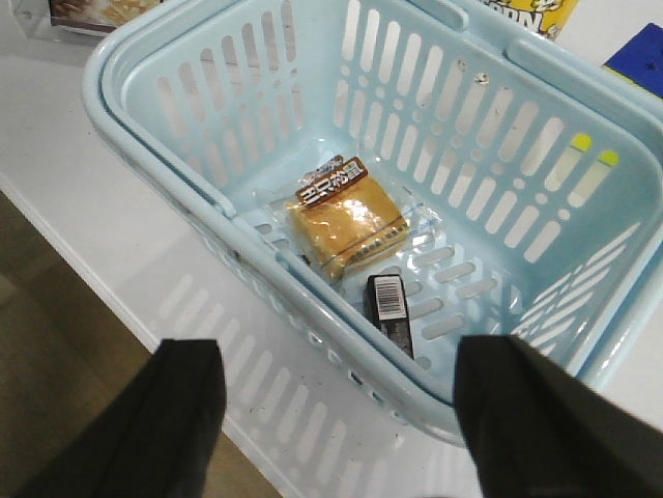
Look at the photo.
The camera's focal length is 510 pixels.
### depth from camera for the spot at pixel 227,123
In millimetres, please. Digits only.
401

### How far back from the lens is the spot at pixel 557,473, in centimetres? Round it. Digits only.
7

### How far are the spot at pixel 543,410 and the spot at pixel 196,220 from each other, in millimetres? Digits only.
200

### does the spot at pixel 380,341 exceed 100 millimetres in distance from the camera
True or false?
true

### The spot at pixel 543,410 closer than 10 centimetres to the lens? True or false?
true

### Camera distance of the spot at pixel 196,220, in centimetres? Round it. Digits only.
25

